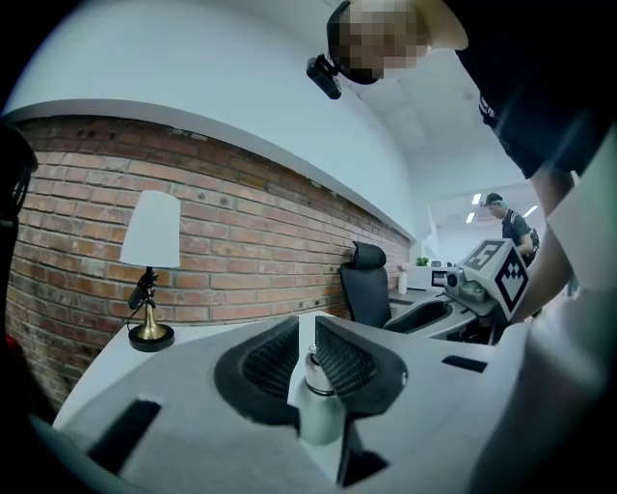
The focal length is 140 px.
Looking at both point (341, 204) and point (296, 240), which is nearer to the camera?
point (296, 240)

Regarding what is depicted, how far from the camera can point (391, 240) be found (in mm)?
1567

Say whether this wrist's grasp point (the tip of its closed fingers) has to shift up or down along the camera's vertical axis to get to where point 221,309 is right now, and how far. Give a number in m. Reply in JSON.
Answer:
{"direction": "down", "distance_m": 0.174}

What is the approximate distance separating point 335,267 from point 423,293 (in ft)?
3.43

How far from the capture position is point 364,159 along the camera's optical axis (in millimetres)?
963

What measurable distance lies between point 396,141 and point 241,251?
2766 mm

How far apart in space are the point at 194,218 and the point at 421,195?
292.9 cm

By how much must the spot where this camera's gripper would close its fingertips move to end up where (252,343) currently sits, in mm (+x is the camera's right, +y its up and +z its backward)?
(-42, -3, 37)

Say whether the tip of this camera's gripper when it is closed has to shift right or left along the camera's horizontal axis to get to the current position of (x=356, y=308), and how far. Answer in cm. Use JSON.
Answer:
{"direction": "right", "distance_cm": 24.9}

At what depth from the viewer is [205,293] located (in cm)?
43.5

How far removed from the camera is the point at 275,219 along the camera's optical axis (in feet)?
2.09

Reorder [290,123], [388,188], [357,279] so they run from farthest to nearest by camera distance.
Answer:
[388,188], [357,279], [290,123]

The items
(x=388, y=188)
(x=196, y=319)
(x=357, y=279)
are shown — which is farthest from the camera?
(x=388, y=188)

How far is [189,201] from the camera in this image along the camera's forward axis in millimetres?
413

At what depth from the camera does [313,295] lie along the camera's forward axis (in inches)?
29.80

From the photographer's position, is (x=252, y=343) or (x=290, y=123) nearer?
(x=252, y=343)

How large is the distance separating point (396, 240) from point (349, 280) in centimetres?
128.0

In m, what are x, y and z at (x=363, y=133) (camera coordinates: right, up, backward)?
(0.466, 0.994, -1.032)

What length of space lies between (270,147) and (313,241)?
1.623 ft

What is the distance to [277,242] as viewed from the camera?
63.7 cm

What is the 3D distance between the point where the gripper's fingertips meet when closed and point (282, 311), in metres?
0.59

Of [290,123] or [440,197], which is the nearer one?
[290,123]

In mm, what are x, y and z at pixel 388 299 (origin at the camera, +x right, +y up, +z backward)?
(599, -396, -994)

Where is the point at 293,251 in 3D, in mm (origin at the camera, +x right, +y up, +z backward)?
(-80, -18, -691)

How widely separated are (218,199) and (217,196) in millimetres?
12

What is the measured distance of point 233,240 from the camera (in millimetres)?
516

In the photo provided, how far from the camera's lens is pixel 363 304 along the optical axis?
80.8cm
